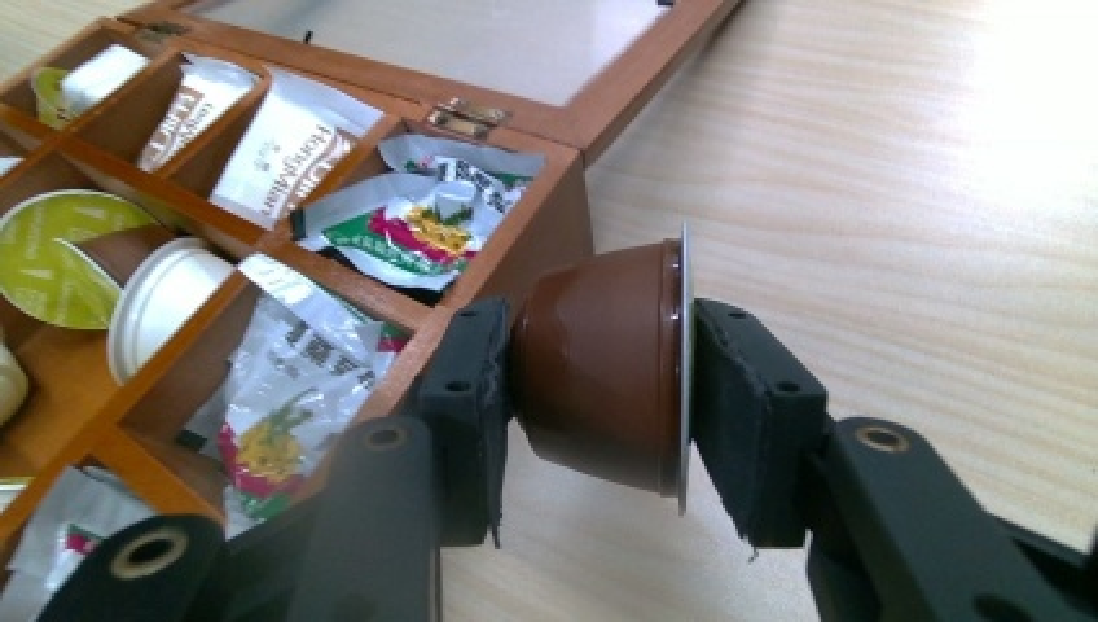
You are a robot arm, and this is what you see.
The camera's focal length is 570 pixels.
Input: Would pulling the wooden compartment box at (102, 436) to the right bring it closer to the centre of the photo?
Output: yes
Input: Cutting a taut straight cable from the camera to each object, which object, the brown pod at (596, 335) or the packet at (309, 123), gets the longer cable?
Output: the packet
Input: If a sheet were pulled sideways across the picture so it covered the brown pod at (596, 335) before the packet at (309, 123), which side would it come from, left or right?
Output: right
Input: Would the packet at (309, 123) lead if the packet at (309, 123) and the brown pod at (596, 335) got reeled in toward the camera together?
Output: no
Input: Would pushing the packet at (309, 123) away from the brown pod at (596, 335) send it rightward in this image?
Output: no
